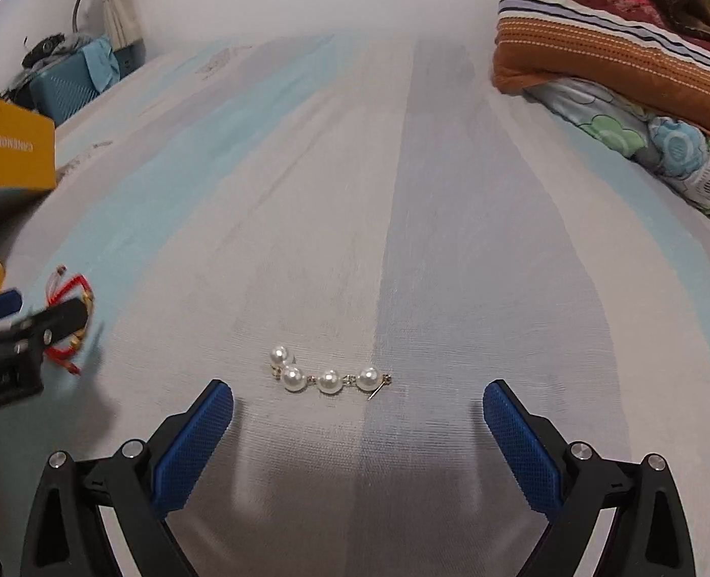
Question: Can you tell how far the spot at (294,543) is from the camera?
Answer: About 8.9 centimeters.

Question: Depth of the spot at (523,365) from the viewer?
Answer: Looks like 13.8 centimeters.

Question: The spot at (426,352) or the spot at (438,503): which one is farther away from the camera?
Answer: It would be the spot at (426,352).

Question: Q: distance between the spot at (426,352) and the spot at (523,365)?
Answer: Estimated: 5.2 centimeters.

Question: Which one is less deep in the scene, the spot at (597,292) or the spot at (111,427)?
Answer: The spot at (111,427) is closer to the camera.

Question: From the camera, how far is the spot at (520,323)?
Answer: 15.4 centimeters or so.

